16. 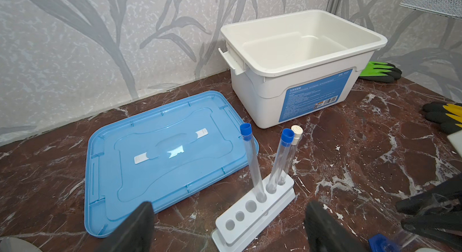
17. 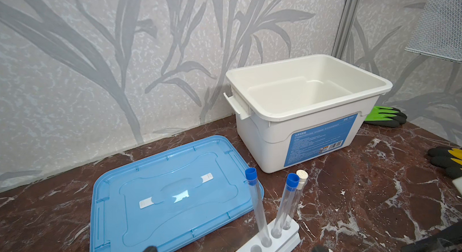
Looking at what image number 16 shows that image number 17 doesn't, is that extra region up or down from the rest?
Down
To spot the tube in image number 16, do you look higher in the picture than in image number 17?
Yes
